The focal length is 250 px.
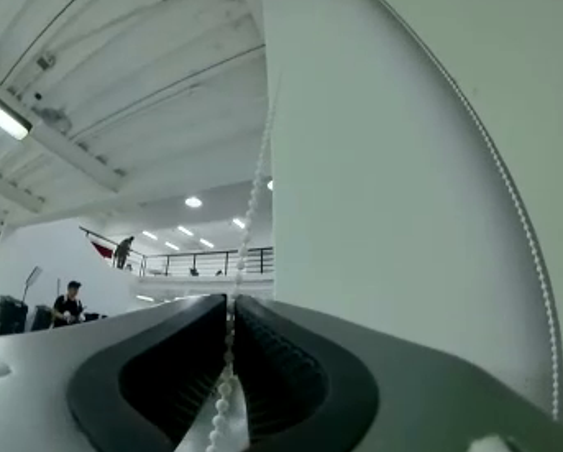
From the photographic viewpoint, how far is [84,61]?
2.939 ft

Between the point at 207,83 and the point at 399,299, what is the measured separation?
138.7 centimetres

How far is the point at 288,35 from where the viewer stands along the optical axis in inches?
13.20

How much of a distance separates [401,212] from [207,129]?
1.571m

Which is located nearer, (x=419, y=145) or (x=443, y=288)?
(x=443, y=288)

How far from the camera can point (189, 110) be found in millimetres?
1350

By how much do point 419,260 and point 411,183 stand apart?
6.4 centimetres

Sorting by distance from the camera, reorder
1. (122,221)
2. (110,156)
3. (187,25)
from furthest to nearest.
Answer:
(122,221)
(110,156)
(187,25)

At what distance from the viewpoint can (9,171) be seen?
1719mm

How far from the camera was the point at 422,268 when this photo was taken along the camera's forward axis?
0.177 meters

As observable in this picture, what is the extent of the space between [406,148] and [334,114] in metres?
0.085

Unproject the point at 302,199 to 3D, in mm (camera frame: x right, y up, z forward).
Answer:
(20, 24, 229)

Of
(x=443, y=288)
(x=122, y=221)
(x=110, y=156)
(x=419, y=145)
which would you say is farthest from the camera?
(x=122, y=221)

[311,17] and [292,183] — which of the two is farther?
[311,17]

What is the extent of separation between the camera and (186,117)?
139.4cm

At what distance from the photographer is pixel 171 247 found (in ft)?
14.140

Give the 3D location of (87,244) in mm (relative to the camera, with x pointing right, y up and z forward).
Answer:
(-3580, -481, 3825)

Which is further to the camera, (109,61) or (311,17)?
(109,61)

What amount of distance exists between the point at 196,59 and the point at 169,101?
346 mm

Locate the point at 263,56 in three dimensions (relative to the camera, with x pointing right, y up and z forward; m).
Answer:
(-0.065, 0.843, 1.062)

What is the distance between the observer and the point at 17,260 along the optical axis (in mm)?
2721

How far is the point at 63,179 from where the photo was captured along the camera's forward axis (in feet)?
6.407

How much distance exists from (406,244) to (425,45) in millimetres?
230
